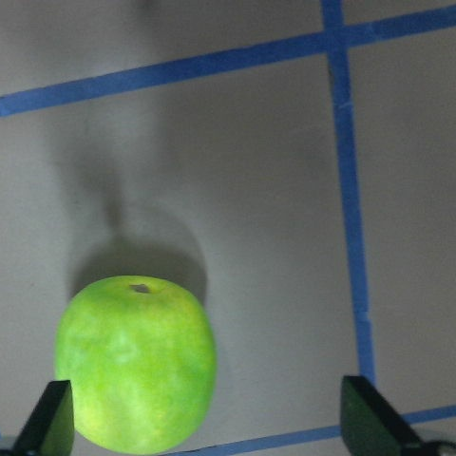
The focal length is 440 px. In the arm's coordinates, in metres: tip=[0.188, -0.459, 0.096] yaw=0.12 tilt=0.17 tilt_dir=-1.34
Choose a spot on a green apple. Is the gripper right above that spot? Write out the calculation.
Green apple: pixel (136, 349)
Where the gripper would land: (193, 315)
Error right in the picture ≈ -0.028 m
Error up in the picture ≈ -0.005 m
Picture right, in the arm's axes = (cos(yaw), sin(yaw)) = (cos(0.12), sin(0.12)) = (0.993, 0.120)
Picture up, in the arm's axes = (-sin(yaw), cos(yaw)) = (-0.120, 0.993)
Move = error right × picture right + error up × picture up = -0.028 × (0.993, 0.120) + (-0.005) × (-0.120, 0.993) = (-0.027, -0.008) m
Goal = tip + move = (0.188, -0.459) + (-0.027, -0.008) = (0.161, -0.467) m
Distance to move = √((-0.027)² + (-0.008)²) = 0.028 m
Lined up (within 0.02 m)? 0.028 ≥ 0.02, so no
